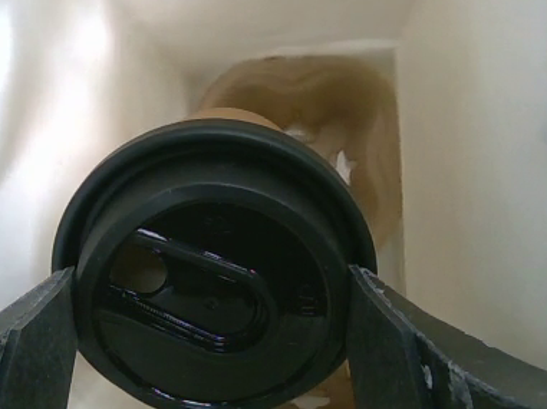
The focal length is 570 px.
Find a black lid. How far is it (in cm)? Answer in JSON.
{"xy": [210, 240], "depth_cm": 13.8}
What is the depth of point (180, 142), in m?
0.139
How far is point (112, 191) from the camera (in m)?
0.143
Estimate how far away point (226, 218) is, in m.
0.136
